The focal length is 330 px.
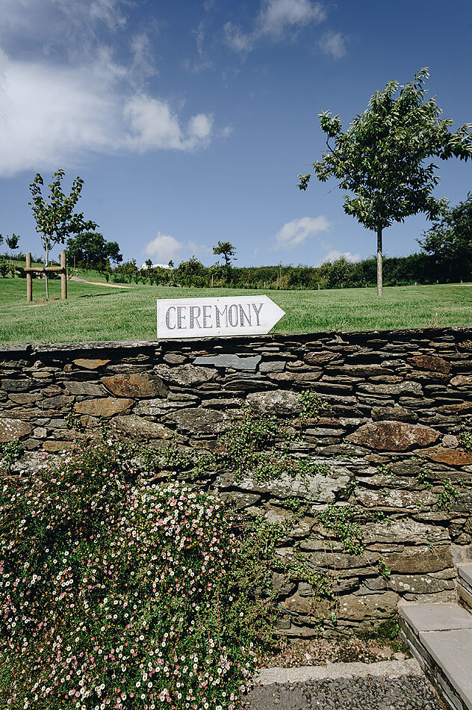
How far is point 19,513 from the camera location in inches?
129

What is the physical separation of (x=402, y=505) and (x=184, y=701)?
251 centimetres

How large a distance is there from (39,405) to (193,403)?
1.74 m

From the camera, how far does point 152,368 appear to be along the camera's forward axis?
3.57 m

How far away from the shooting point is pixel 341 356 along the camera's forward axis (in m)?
3.39

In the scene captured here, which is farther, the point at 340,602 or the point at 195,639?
the point at 340,602

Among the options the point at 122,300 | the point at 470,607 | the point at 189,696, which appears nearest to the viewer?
the point at 189,696

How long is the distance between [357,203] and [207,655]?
10.3m

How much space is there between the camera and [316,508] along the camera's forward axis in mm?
3377

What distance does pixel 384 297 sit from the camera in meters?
7.72

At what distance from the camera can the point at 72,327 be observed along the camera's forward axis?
16.7 feet

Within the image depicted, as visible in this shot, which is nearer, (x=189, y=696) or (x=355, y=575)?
(x=189, y=696)

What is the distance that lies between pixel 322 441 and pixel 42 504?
286 cm

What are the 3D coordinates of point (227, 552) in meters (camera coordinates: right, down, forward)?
(-0.08, 1.92, 3.23)

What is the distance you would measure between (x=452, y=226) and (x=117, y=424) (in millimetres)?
22760

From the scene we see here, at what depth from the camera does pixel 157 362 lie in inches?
140

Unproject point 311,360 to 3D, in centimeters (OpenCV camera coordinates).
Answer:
(78, 6, 341)

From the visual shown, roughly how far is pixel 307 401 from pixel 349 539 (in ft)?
4.70

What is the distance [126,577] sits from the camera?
3043 millimetres

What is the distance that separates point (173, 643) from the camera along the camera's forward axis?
9.16ft

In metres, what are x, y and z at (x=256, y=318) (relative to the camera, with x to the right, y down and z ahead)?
(0.21, -0.38, 3.48)

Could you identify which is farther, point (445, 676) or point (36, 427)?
point (36, 427)

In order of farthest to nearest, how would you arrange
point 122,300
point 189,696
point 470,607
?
point 122,300 > point 470,607 > point 189,696
